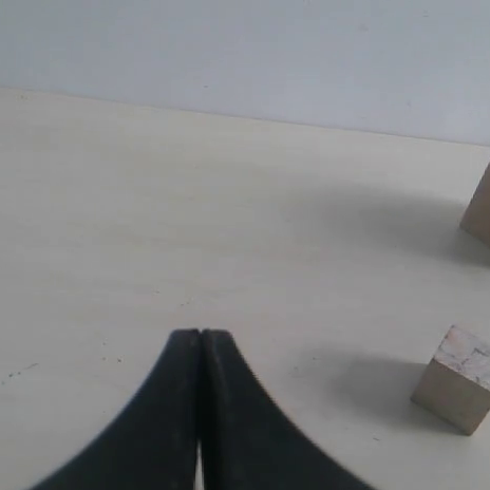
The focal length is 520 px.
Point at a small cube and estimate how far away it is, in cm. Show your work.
Position in the image: (463, 380)
Opposite edges: (441, 416), (486, 343)
Span in the image = √((486 - 441)² + (416 - 343)²) = 86 px
Physical span ≈ 5.2 cm
Depth = focal length × physical span / span in the image = 520 × 5.2 / 86 = 31.4 cm
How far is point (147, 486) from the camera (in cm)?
6.1
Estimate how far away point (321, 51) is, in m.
0.609
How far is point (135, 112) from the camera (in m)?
0.641
